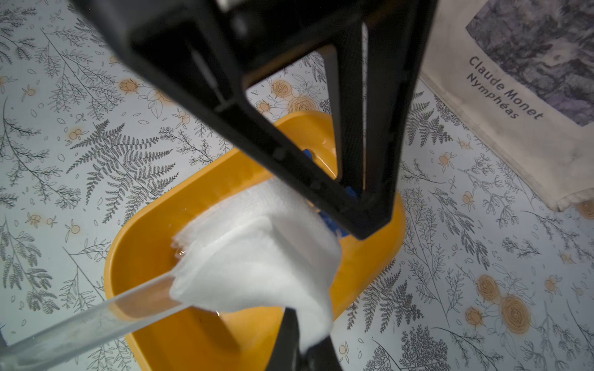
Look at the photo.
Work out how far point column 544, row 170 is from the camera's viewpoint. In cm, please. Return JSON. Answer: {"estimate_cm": 28.8}
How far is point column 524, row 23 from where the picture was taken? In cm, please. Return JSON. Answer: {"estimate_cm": 22.5}
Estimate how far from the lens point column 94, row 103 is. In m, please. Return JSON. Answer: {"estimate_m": 0.259}
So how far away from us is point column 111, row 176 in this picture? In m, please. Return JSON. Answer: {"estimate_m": 0.239}
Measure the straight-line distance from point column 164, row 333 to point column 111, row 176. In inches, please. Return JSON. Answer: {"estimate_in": 6.9}
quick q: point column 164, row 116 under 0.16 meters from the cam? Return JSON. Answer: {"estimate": false}
